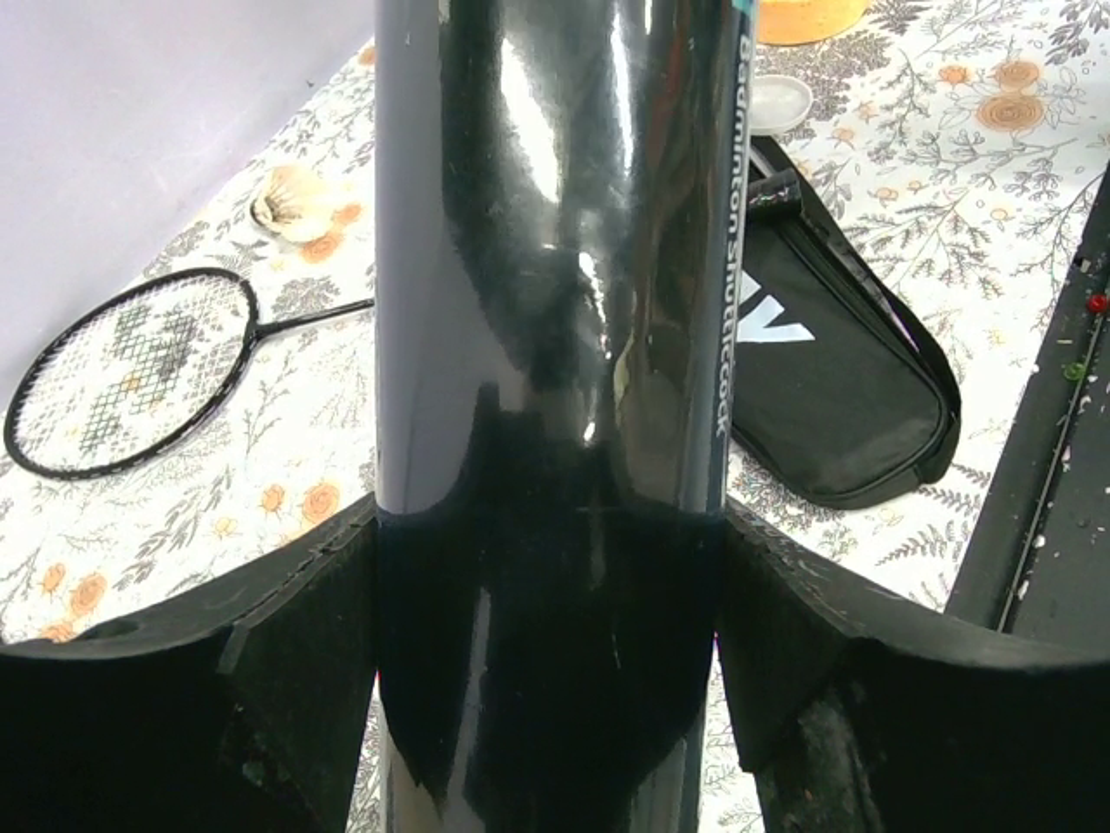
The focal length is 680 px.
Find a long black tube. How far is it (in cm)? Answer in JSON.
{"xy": [561, 212], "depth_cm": 9.6}
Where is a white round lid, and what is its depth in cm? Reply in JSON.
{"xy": [781, 96], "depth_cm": 52.3}
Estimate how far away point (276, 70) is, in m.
0.695
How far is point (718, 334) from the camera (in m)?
0.109
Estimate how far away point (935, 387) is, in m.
0.346
